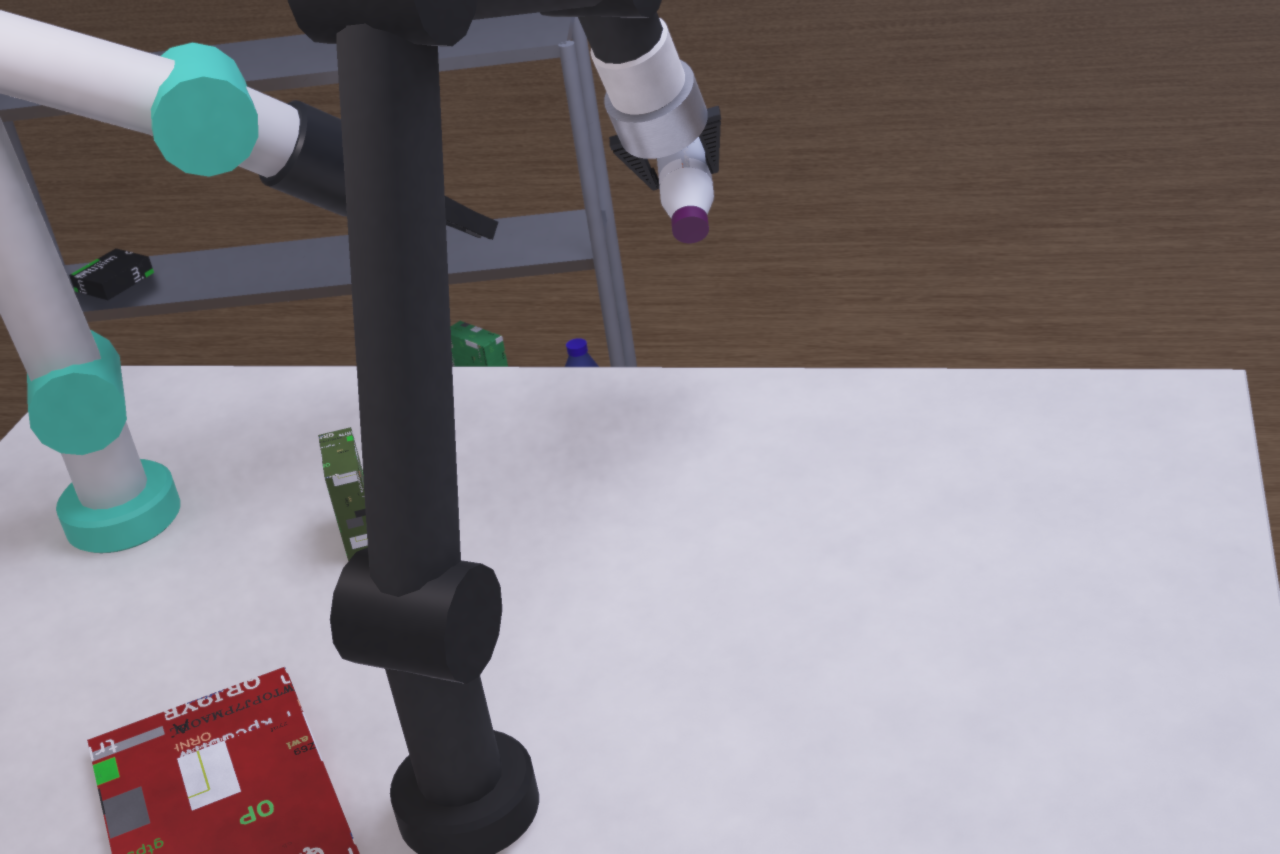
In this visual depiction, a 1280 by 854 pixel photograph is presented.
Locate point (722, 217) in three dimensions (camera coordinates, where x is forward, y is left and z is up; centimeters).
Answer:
(372.6, -18.7, 47.6)

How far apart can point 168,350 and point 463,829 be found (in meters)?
2.662

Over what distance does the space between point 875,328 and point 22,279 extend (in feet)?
7.028

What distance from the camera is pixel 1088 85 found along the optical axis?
4.074m

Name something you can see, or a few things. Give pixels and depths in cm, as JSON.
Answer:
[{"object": "box", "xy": [345, 487], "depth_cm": 134.5}]

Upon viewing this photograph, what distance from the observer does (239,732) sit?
1.204 meters

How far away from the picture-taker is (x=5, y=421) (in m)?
3.371

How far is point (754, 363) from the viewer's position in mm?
3179

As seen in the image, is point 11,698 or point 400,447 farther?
point 11,698

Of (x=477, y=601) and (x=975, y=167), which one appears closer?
(x=477, y=601)

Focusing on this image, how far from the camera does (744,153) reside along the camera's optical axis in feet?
13.131

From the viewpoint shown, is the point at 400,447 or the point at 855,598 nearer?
the point at 400,447

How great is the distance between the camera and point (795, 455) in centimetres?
143.2

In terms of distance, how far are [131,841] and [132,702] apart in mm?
167

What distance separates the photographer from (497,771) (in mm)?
1096

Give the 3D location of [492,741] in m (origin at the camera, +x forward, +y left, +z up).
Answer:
(1.084, 0.097, -0.208)

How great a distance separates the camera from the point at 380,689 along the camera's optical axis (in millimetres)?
1245

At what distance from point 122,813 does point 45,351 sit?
410mm
